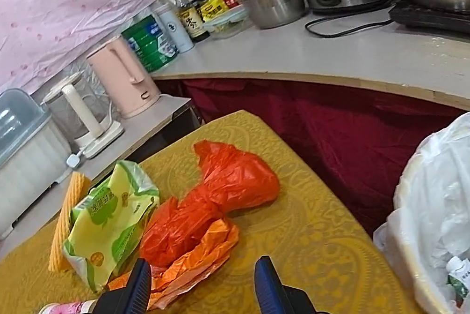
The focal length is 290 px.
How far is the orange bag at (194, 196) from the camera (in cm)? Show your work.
True size ~ 13.2 cm
Opposite edges: (147, 227), (258, 156)
Apparent size = sqrt((258 - 147)**2 + (227 - 156)**2) = 132 px
Depth = focal length * true size / apparent size = 290 * 13.2 / 132 = 29.0 cm
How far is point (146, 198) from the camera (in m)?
0.361
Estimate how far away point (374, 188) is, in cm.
60.7
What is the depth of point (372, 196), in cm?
62.8
